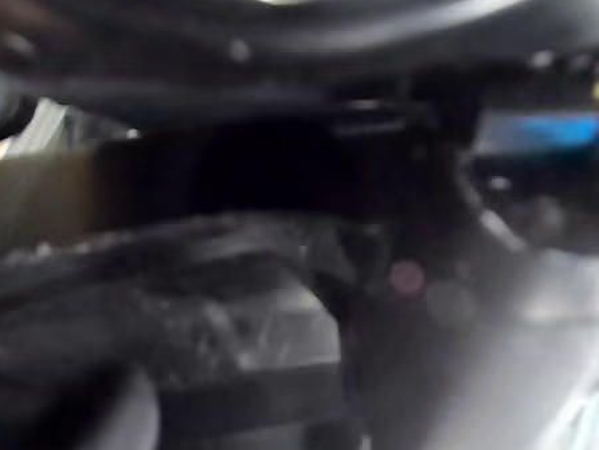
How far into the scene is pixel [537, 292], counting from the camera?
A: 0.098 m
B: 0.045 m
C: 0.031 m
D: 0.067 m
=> B
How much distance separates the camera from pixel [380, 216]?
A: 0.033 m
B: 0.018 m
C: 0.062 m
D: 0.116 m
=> C
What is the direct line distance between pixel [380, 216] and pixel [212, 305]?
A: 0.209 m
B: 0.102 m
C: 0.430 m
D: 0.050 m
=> D
